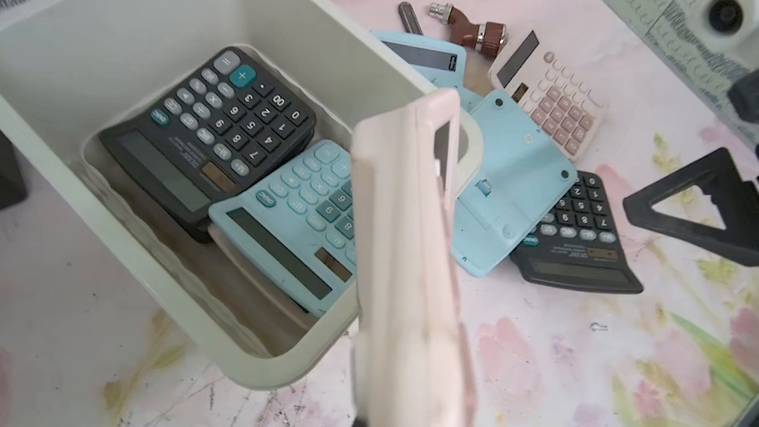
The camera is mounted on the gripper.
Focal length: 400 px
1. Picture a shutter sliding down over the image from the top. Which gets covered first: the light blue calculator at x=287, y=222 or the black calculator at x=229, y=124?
The black calculator
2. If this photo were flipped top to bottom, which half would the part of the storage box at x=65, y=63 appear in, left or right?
Left
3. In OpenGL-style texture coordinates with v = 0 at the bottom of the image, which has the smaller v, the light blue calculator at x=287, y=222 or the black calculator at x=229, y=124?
The light blue calculator
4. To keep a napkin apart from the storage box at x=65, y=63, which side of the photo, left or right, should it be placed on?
Right
